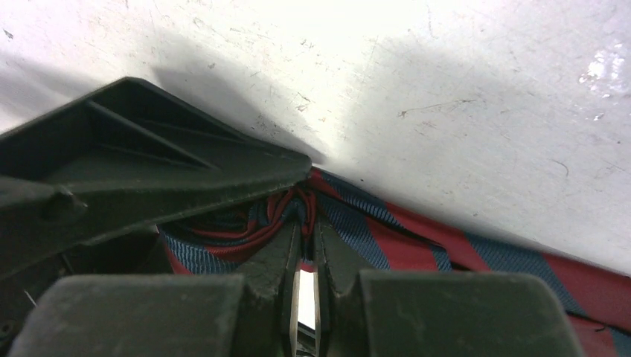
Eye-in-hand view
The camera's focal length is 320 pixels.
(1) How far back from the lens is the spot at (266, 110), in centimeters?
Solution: roughly 12.5 cm
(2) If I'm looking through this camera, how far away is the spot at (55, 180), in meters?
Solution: roughly 0.100 m
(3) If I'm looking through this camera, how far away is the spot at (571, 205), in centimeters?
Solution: roughly 10.1 cm
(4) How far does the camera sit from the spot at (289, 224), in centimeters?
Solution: roughly 12.4 cm
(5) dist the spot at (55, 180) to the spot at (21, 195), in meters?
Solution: roughly 0.027 m
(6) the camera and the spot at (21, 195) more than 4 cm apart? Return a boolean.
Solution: true
